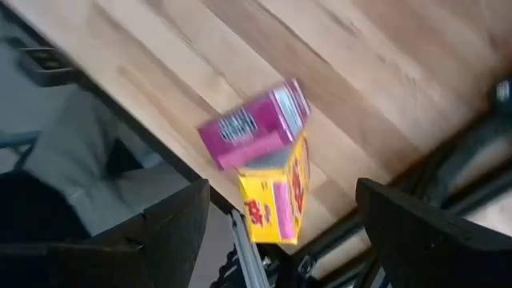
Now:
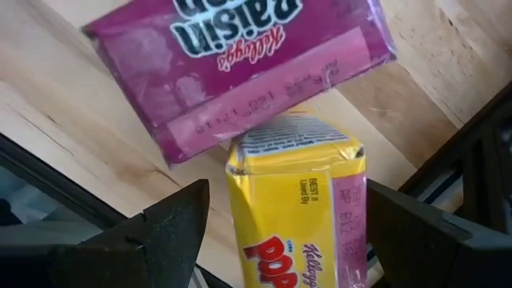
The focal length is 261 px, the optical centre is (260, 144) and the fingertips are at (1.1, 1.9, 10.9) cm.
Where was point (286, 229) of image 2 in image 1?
[257, 197]
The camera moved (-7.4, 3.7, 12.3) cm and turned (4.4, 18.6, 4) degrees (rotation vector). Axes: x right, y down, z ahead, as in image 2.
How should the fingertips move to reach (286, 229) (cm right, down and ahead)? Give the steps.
Match in image 1: (257, 197)
Lens distortion: small
Corrected for the turn = (257, 197) rotated by (-4.4, -18.6, -4) degrees = (173, 225)
Disparity in x = 173 - 286 = -113 px
Pixels from centre = 173 - 260 = -87 px
Depth = (focal length * move right - pixels from centre * move ahead) / disparity = (261 * (-7.4) - (-87) * 12.3) / (-113) = (-1931.4 - (-1070.1)) / (-113) = -861.3 / (-113) = 7.6 cm
Right of the camera = (x - centre x) * depth / focal length = (286 - 260) * 7.6 / 261 = 0.8 cm
Down from the camera = (y - centre y) * depth / focal length = (229 - 144) * 7.6 / 261 = 2.5 cm
From the fingertips = (right, down, depth) - fingertips = (0.8, 2.5, 7.6) - (1.1, 1.9, 10.9) = (-0.3, 0.6, -3.3) cm
Between the fingers? maybe
